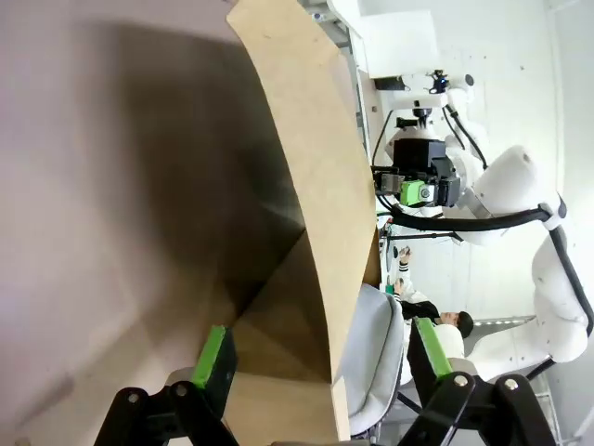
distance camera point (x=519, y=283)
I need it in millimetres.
3185

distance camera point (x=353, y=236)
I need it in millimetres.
223

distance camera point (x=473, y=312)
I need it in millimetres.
3513

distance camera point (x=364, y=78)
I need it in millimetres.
1691

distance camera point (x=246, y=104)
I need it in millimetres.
267

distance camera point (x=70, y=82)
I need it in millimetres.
114

